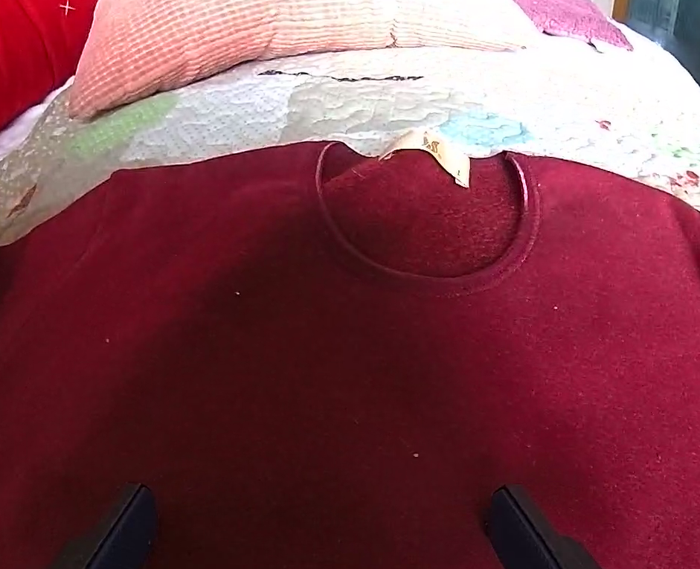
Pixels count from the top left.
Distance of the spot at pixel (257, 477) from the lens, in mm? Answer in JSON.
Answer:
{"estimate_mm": 112}
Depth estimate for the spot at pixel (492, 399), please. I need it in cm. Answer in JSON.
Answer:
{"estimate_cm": 12.8}
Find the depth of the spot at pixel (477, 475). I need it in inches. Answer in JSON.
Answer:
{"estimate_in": 4.4}
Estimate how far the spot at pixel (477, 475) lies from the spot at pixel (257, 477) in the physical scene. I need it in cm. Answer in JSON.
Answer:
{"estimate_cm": 5.9}
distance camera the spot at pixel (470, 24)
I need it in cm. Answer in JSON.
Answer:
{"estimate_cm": 35.9}
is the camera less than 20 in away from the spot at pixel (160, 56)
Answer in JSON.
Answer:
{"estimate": true}
